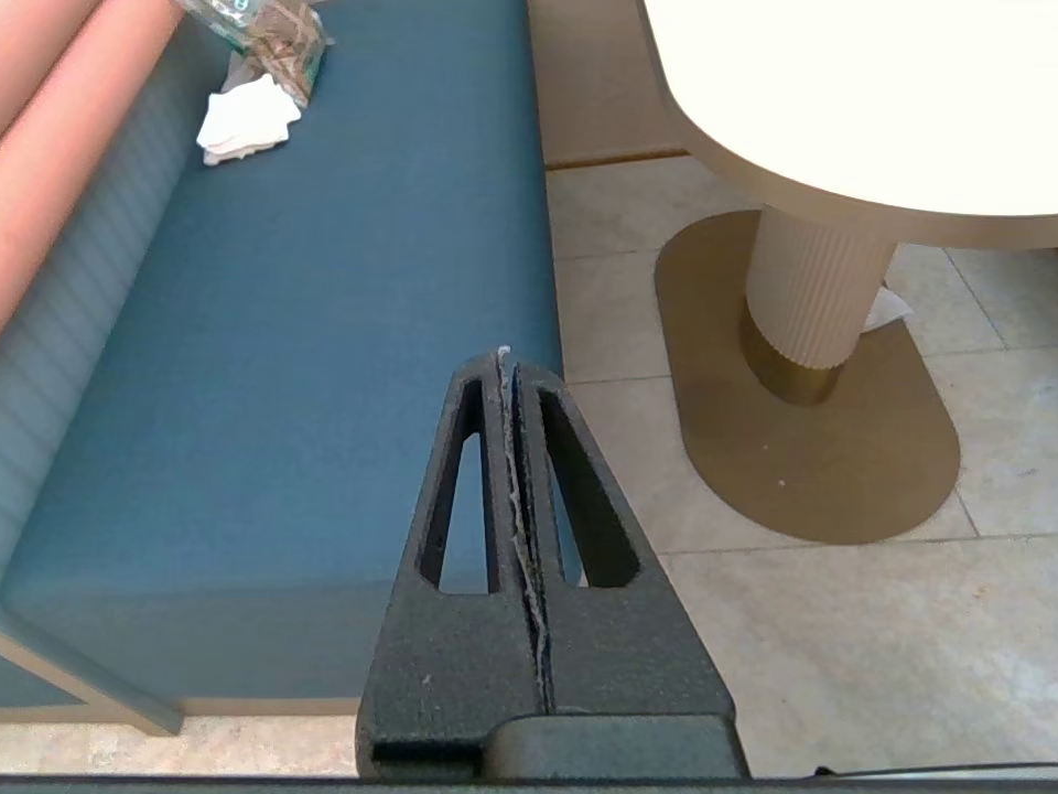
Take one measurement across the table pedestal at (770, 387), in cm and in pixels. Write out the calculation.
Real span ≈ 40.3 cm
Edges: (680, 417), (911, 341)
Apparent span = √((911 - 680)² + (417 - 341)²) = 243 px
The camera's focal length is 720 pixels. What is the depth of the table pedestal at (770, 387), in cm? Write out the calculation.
Depth = focal length · real span / apparent span = 720 · 40.3 / 243 = 119.4 cm
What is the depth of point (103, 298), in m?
0.89
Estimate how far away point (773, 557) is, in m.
1.00
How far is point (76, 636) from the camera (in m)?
0.78
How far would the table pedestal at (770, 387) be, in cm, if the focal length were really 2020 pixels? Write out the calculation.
Depth = focal length · real span / apparent span = 2020 · 40.3 / 243 = 335.0 cm
